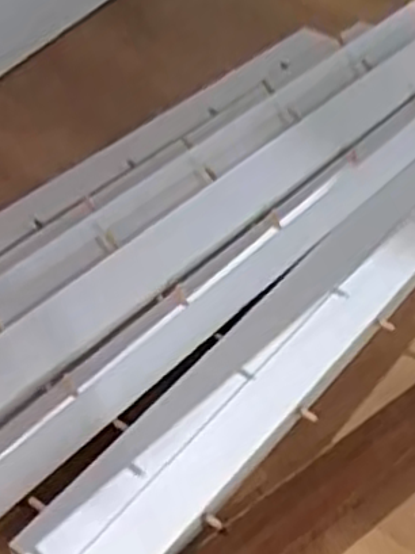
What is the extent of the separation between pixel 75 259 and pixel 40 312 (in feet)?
0.21

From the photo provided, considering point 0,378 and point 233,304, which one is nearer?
point 0,378

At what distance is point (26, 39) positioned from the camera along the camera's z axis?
1.10m

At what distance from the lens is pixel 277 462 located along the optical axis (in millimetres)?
695

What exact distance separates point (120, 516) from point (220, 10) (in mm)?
933

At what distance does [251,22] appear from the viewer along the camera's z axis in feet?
4.62

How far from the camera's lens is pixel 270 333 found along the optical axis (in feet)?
2.58

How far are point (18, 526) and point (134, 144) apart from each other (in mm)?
475

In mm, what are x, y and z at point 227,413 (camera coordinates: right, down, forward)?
(16, 111, 714)

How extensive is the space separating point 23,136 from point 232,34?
17.61 inches

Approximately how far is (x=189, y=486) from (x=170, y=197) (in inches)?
10.93

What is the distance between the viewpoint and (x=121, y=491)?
2.149ft

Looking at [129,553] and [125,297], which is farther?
[125,297]

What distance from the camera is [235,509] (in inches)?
25.74

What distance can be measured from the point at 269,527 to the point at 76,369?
0.636 feet

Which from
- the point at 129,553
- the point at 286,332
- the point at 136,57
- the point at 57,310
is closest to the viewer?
the point at 129,553

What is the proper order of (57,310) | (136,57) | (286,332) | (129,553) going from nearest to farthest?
(129,553)
(57,310)
(286,332)
(136,57)

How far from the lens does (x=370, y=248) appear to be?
88.5cm

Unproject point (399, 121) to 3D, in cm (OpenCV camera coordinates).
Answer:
(19.8, -15.9, 95.1)

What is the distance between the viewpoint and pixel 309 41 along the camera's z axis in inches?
44.28

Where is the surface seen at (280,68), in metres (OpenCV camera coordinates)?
(0.084, -0.243, 1.083)

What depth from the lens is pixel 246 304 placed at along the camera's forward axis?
31.63 inches

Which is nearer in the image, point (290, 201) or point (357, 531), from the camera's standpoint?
point (357, 531)
